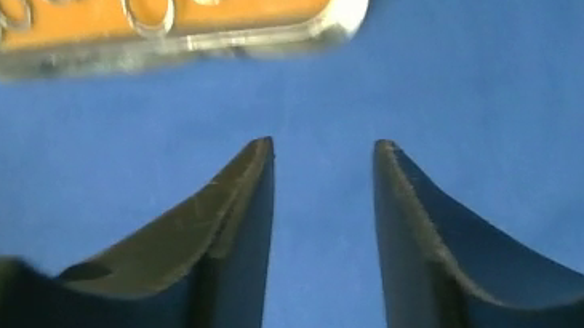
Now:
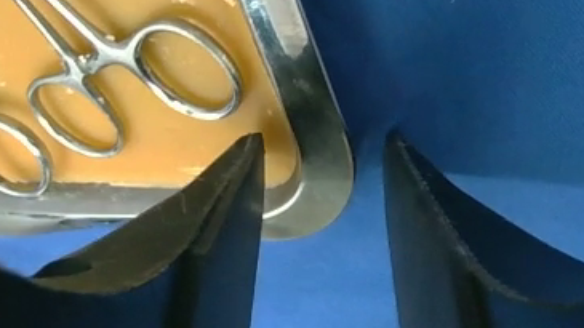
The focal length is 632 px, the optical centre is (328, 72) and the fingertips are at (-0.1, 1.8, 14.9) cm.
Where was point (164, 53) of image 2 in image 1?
out of view
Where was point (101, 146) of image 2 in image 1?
out of view
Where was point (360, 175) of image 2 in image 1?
[374, 0]
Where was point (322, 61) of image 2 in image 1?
out of view
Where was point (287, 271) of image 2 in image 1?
[318, 85]
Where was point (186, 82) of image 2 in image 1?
out of view
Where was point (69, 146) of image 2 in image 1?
out of view
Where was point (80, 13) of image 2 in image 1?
out of view
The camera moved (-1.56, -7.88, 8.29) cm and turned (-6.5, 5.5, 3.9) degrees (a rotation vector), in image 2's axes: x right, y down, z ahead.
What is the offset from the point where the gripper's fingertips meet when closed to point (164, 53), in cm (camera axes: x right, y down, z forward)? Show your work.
Same point in image 1: out of view, so can't triangulate
Depth ≈ 14.4 cm
Right of the camera = (x - centre x) × depth / focal length = (164 - 328) × 14.4 / 632 = -3.7 cm
Down from the camera = (y - centre y) × depth / focal length = (53 - 72) × 14.4 / 632 = -0.4 cm
Offset = (right, down, depth) - fingertips = (-3.7, -0.4, 14.4) - (-0.1, 1.8, 14.9) = (-3.6, -2.2, -0.5) cm
Between the fingers? no
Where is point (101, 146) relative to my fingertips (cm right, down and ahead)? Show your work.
Same point in image 1: out of view, so can't triangulate
Depth ≈ 17.0 cm
Right of the camera = (x - centre x) × depth / focal length = (101 - 328) × 17.0 / 632 = -6.1 cm
Down from the camera = (y - centre y) × depth / focal length = (146 - 72) × 17.0 / 632 = 2.0 cm
Offset = (right, down, depth) - fingertips = (-6.1, 2.0, 17.0) - (-0.1, 1.8, 14.9) = (-6.0, 0.2, 2.1) cm
Between the fingers? no
